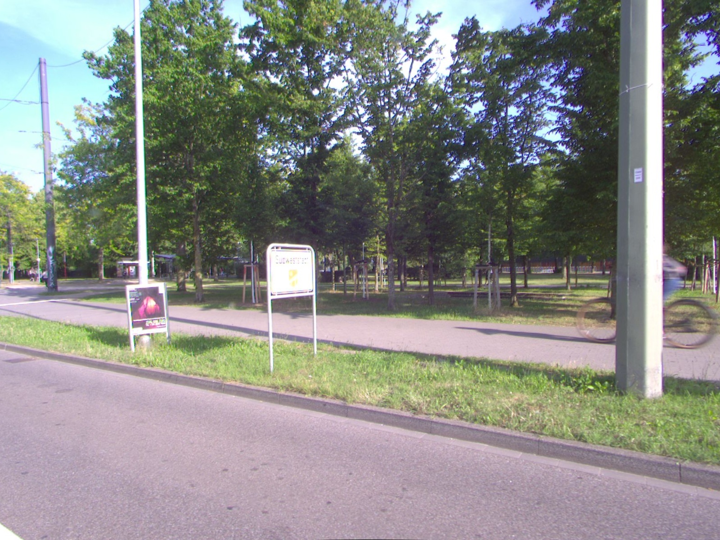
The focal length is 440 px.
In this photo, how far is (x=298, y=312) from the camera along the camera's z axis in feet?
43.1

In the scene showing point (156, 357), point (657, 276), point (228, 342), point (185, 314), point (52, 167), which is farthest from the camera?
point (52, 167)

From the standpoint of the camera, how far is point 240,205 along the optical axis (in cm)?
1609

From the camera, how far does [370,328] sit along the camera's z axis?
9.62 metres

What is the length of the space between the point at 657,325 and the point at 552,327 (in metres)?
4.69

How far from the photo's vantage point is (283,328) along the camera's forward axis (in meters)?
10.1

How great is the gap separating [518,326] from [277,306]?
865 centimetres

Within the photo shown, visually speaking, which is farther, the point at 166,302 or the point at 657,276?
the point at 166,302

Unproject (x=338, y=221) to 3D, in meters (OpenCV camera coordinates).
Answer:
(-1.06, -2.30, 21.71)

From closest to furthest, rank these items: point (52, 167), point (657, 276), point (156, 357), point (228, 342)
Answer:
point (657, 276) < point (156, 357) < point (228, 342) < point (52, 167)

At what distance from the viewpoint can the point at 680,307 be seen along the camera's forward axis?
263 inches

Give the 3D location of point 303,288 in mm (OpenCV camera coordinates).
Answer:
(-845, 265, 6691)

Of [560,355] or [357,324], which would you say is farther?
[357,324]

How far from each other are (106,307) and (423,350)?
45.5ft

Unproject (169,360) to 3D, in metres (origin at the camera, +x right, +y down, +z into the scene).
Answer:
(-3.12, 1.44, 7.29)

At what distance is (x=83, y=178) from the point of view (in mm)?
21451

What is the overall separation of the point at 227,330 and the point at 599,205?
8.99 m

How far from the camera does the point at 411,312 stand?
12.1 meters

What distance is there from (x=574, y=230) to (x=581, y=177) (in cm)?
118

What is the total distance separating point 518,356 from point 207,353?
5.09 m

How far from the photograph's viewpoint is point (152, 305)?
8.36 metres

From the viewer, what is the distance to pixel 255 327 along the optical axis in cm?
1030
